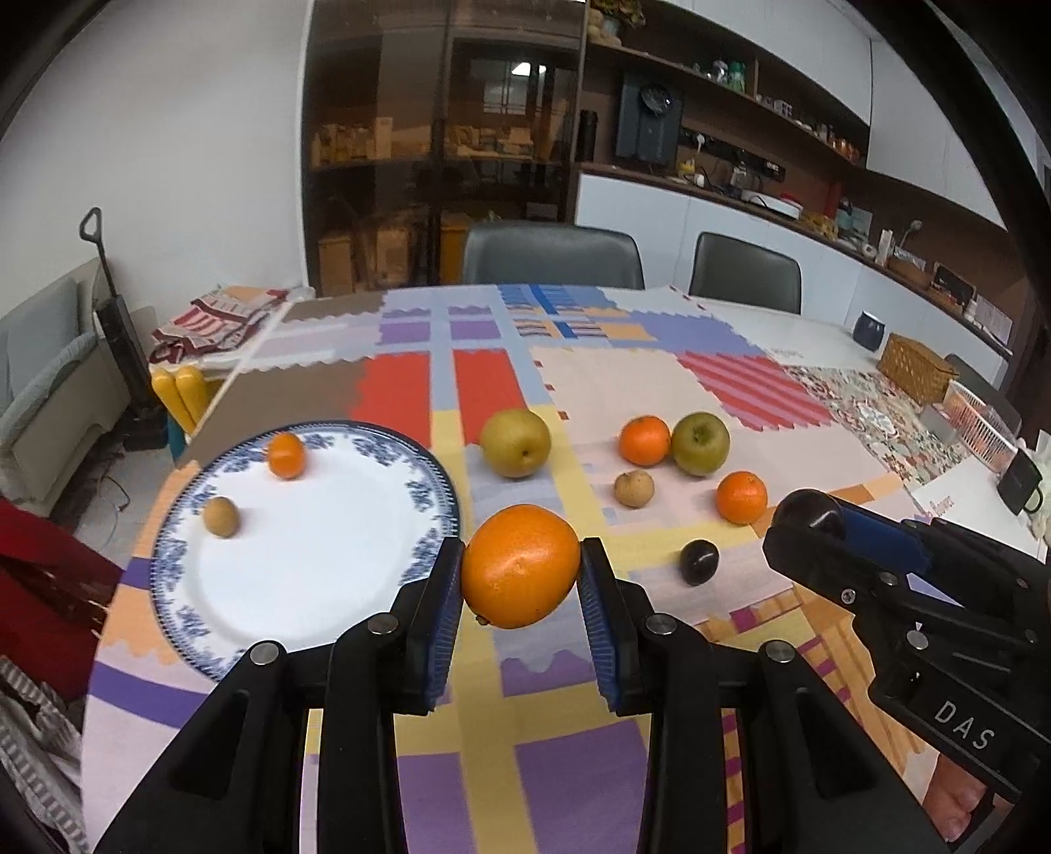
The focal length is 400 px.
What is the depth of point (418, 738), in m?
0.148
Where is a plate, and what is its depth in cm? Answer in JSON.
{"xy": [315, 559], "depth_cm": 21.5}
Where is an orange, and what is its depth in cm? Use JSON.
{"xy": [521, 566], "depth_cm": 10.5}
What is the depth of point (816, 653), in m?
0.181
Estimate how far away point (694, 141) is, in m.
1.245
